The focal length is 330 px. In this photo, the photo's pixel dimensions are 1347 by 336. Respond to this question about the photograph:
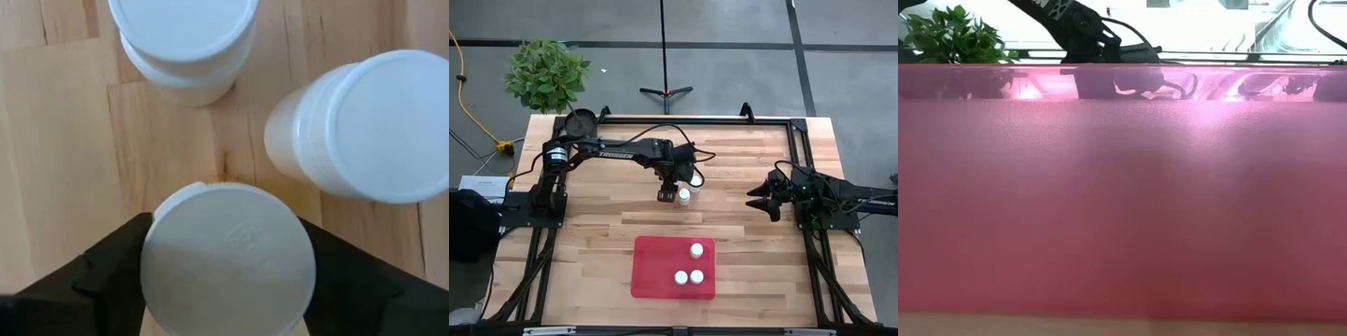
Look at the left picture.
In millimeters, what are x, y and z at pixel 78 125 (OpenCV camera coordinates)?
(-65, -19, 143)

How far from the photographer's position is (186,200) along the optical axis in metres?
0.08

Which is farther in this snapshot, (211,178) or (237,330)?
(211,178)

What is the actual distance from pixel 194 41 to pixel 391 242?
0.423 ft

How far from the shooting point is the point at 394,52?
0.256ft

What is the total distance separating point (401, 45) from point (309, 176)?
92mm

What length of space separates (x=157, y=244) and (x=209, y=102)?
0.242 ft

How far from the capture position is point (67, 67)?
141 mm

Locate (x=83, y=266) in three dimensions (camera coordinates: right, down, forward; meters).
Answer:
(-0.029, 0.021, 0.066)

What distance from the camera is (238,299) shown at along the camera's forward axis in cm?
8.5

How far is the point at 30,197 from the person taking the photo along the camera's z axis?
14.4cm

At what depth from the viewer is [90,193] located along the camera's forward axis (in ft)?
0.48

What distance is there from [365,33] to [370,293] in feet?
0.39

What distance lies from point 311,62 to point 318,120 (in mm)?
74

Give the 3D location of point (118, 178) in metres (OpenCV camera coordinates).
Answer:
(-0.048, 0.005, 0.145)

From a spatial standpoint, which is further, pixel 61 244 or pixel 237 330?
pixel 61 244

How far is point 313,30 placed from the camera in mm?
146

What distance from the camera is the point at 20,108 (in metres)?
0.14

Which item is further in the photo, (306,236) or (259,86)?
(259,86)

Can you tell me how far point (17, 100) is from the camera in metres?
0.14

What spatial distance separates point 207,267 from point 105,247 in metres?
0.03
